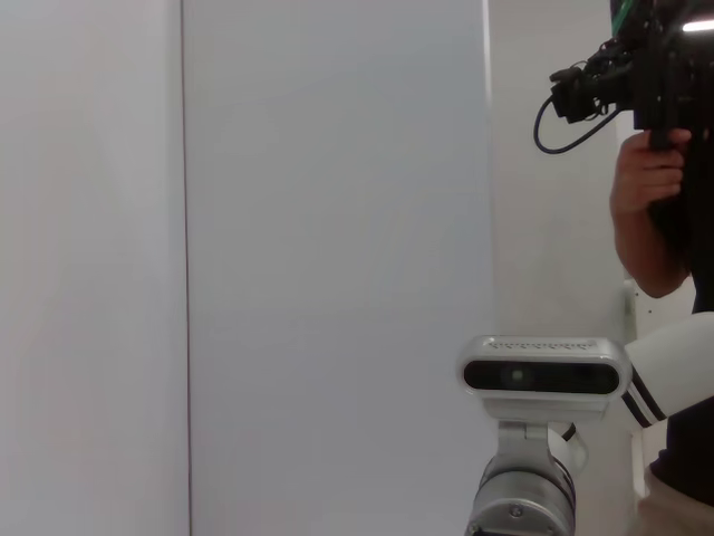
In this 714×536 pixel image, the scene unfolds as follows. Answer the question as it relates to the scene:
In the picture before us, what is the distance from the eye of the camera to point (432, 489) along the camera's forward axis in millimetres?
745

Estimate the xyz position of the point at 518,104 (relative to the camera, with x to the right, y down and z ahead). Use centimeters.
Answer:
(37.9, -37.5, 153.6)

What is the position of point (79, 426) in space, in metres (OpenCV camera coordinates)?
(-0.242, 0.139, 0.616)

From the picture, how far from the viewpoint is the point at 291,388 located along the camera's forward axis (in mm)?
790

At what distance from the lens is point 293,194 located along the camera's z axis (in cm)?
80.4

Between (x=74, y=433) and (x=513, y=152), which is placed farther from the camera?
(x=513, y=152)

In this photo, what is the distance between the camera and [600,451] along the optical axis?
1.429 metres

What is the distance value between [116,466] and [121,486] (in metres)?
0.022

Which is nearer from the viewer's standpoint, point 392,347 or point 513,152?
point 392,347

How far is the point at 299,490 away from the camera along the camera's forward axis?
78.2 cm

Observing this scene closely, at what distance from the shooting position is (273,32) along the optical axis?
824mm

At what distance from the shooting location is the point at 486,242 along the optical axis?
745 mm

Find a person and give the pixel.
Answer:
[658, 190]

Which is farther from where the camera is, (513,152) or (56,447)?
(513,152)

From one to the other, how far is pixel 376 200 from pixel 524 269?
0.813 m

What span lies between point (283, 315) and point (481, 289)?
230mm

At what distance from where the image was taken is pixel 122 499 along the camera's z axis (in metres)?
0.673

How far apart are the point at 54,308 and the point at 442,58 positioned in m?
0.485
